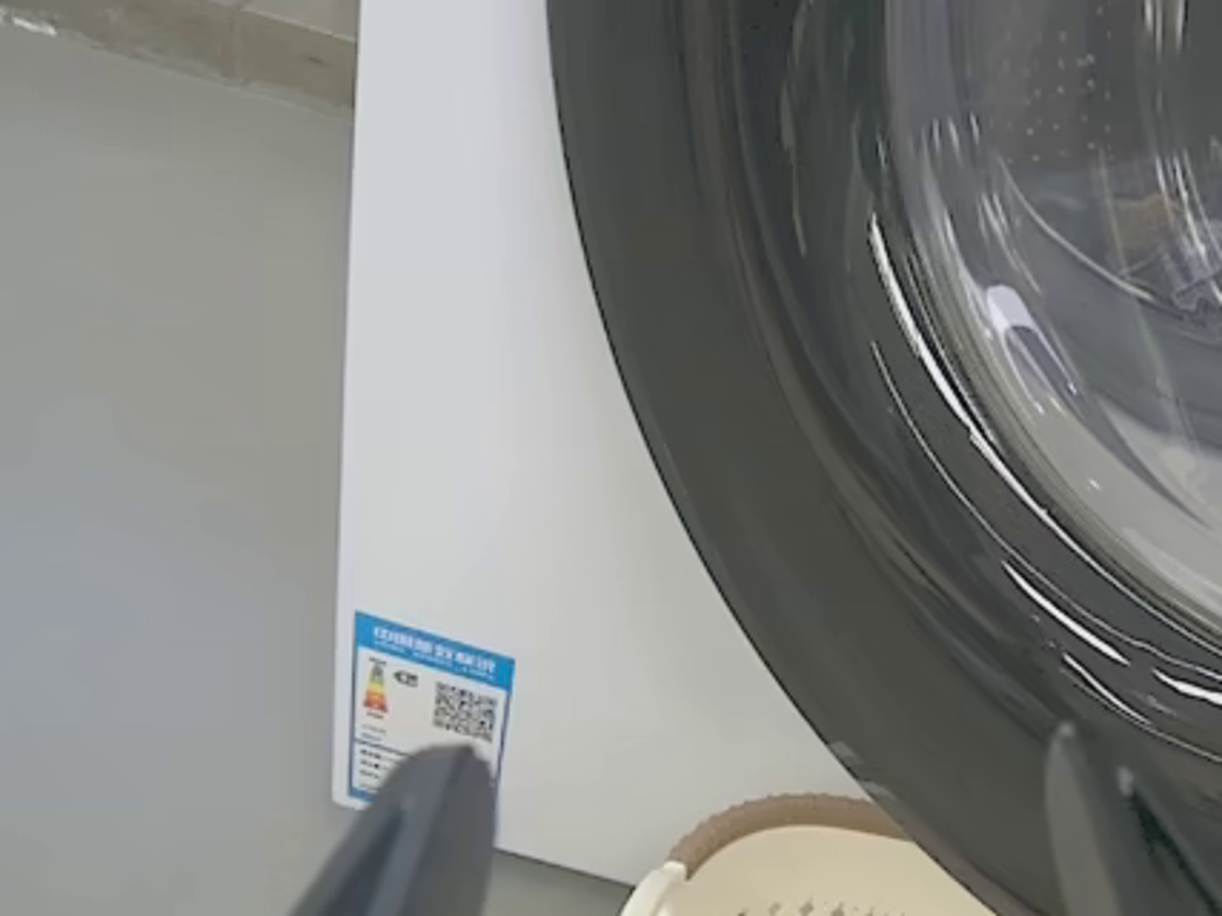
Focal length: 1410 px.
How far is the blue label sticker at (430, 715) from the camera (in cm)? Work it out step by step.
Actual size ≈ 6.3 cm
Opposite edges: (351, 706), (504, 725)
Apparent size = sqrt((504 - 351)^2 + (725 - 706)^2) = 154 px
Depth = focal length * actual size / apparent size = 1410 * 6.3 / 154 = 57.7 cm
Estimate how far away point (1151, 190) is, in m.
0.43
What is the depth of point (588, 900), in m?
0.62
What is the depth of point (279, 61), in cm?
108.4
